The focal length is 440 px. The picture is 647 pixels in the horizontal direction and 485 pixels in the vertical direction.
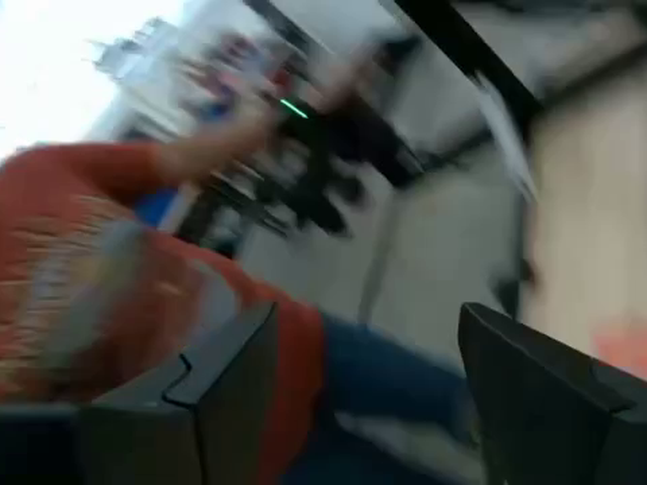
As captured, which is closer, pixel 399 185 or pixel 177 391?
pixel 177 391

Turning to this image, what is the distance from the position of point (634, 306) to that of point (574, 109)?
1.139ft

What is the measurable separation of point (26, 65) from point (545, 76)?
130.98 inches

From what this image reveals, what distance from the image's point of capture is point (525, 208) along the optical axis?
591 mm

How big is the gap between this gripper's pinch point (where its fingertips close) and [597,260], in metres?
0.443

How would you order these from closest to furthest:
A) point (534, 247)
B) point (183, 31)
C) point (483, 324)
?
point (483, 324), point (534, 247), point (183, 31)

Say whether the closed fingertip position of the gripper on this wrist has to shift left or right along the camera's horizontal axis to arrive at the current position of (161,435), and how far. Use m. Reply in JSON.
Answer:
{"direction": "left", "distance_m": 0.030}

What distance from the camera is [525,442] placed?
0.075 meters

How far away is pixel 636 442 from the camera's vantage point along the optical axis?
0.051 metres

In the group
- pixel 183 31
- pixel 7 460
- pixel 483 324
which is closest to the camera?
pixel 7 460

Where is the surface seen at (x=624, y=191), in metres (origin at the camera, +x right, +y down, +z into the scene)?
(0.332, -0.056, 0.475)

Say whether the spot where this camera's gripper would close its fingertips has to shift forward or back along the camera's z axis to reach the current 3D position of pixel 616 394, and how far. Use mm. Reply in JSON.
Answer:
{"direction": "back", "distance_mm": 49}

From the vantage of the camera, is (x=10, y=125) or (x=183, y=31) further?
(x=183, y=31)

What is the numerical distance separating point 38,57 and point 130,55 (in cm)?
56.7

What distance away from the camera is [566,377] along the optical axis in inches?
2.57

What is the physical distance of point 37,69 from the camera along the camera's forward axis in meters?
2.899

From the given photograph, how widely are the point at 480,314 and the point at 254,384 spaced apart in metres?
0.050

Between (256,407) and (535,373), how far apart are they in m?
0.052

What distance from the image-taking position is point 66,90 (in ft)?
9.667

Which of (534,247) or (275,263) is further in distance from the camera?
(275,263)

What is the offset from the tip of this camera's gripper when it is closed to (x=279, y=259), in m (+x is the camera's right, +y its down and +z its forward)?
(-0.282, 0.085, 2.596)

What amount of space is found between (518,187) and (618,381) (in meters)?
0.620

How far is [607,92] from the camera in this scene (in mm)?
587

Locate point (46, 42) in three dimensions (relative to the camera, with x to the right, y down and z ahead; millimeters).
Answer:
(-1860, -1344, 2942)

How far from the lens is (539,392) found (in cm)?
7.0

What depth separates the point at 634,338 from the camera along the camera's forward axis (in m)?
0.379

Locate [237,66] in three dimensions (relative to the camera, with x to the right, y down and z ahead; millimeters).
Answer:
(-635, -1303, 3250)
